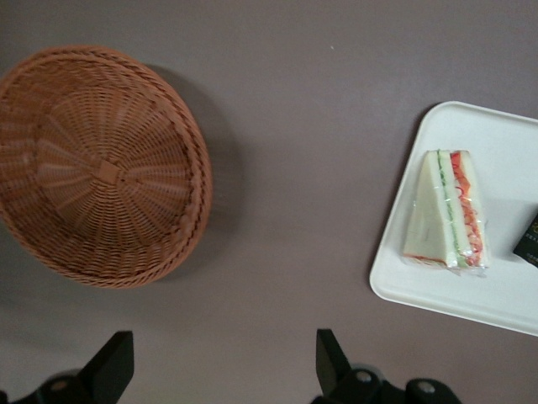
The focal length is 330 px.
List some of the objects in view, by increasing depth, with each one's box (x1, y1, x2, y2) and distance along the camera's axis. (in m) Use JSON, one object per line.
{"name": "wrapped sandwich", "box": [404, 150, 489, 268], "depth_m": 0.341}
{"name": "white tray", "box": [370, 102, 538, 336], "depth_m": 0.392}
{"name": "brown wicker basket", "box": [0, 46, 212, 288], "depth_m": 0.427}

